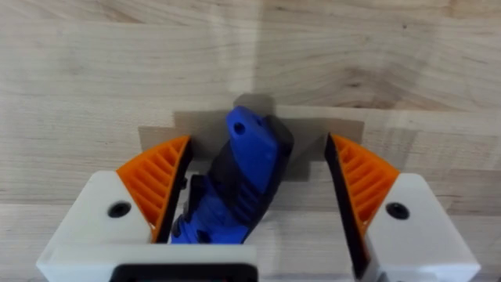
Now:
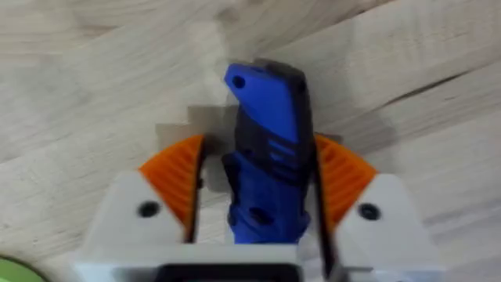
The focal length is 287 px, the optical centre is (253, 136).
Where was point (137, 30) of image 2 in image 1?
[161, 33]
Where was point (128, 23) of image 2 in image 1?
[155, 24]
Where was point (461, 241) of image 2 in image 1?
out of view
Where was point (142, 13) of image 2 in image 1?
[173, 21]
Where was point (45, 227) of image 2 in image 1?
out of view
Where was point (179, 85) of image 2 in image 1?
[178, 98]
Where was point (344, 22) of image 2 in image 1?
[341, 108]
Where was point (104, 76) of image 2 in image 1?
[106, 58]
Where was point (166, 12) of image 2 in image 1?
[197, 31]
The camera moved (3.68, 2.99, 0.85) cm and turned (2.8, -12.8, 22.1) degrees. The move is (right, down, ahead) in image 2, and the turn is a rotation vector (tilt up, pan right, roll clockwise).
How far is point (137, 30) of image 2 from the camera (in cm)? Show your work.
Same point in image 1: (161, 33)
Lens distortion: small
Corrected for the turn = (161, 33) rotated by (-2.8, 12.8, -22.1) degrees = (201, 81)
Parallax in x = 201 - 137 = 64 px
Pixels from centre = 201 - 253 = -52 px
Depth = (focal length · move right - pixels from centre · move ahead) / parallax = (287 · 3.68 - (-52) · 0.85) / 64 = (1056.16 - (-44.2)) / 64 = 1100.36 / 64 = 17.2 cm
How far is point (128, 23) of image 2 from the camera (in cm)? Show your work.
Same point in image 1: (155, 24)
Lens distortion: small
Corrected for the turn = (155, 24) rotated by (-2.8, 12.8, -22.1) degrees = (193, 76)
Parallax in x = 193 - 128 = 65 px
Pixels from centre = 193 - 253 = -60 px
Depth = (focal length · move right - pixels from centre · move ahead) / parallax = (287 · 3.68 - (-60) · 0.85) / 65 = (1056.16 - (-51)) / 65 = 1107.16 / 65 = 17.0 cm
